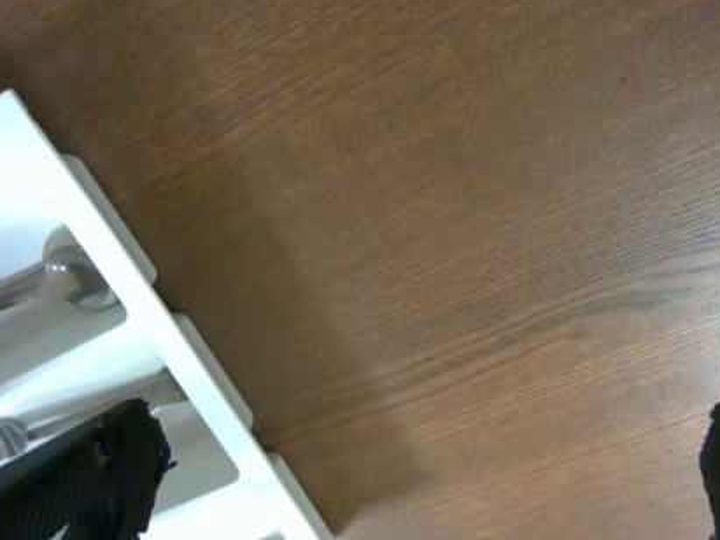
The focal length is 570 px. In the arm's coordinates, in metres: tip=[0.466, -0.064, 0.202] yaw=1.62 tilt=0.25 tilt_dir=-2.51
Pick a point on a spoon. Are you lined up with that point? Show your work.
Spoon: pixel (62, 279)
Spot straight below the gripper: (486, 203)
Offset right in the image ~ -0.239 m
Offset up in the image ~ -0.049 m
Image right, in the arm's axes = (cos(yaw), sin(yaw)) = (cos(1.62), sin(1.62)) = (-0.049, 0.999)
Image up, in the arm's axes = (-sin(yaw), cos(yaw)) = (-0.999, -0.049)
Move = offset right * image right + offset up * image up = -0.239 * (-0.049, 0.999) + (-0.049) * (-0.999, -0.049) = (0.061, -0.236) m
Goal = tip + move = (0.466, -0.064) + (0.061, -0.236) = (0.527, -0.300) m
Distance to move = sqrt(0.061**2 + (-0.236)**2) = 0.244 m
Lined up (within 0.02 m)? 0.244 >= 0.02, so no
